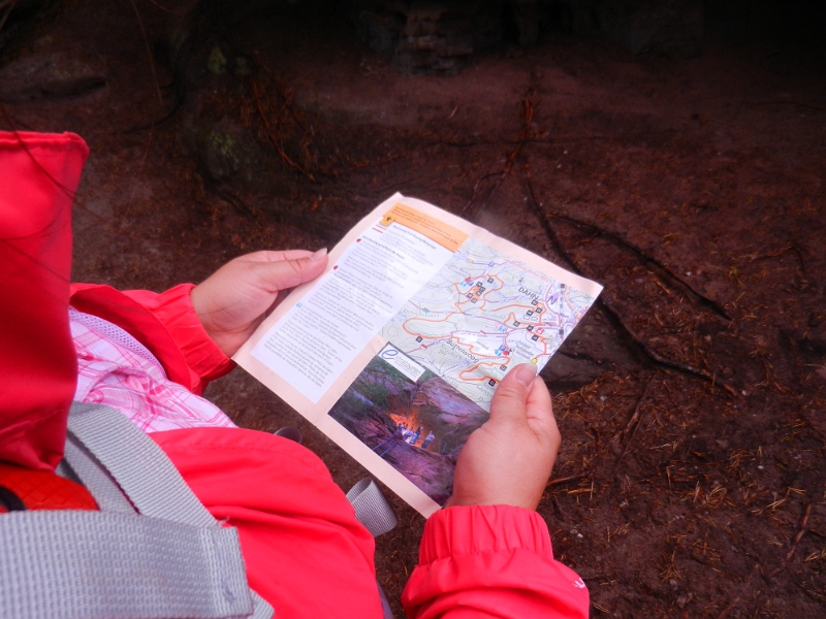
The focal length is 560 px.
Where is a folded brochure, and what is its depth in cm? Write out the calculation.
Pixel: (414, 339)
Edge pixels: (293, 408), (547, 262)
Apparent span = √((547 - 293)² + (408 - 262)²) = 293 px
Real span ≈ 25.0 cm
Depth = focal length · real span / apparent span = 560 · 25.0 / 293 = 47.8 cm
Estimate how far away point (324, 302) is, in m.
0.50
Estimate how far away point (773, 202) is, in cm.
64.6
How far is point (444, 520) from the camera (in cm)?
36.7
